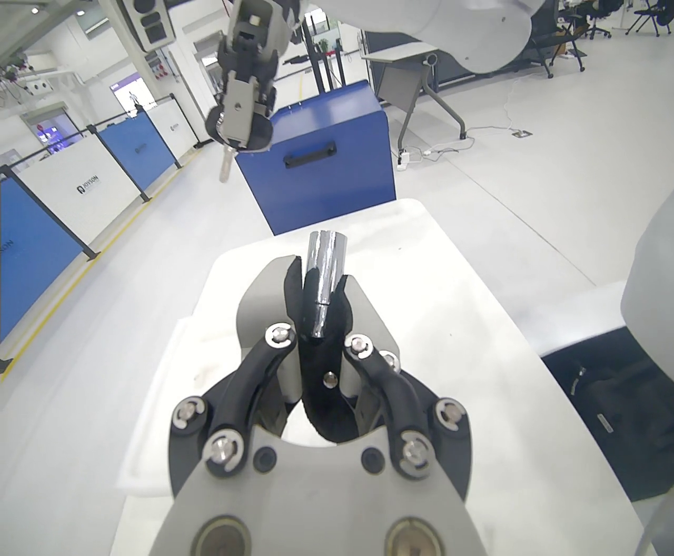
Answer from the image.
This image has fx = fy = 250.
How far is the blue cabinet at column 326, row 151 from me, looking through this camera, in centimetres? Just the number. 62.4
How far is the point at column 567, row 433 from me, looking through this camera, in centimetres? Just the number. 24.7
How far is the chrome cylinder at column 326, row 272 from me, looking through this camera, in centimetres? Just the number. 12.3
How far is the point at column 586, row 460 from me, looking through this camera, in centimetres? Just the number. 22.4
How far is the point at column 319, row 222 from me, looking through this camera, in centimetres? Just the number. 71.6
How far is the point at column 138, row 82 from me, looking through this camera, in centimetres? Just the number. 446.4
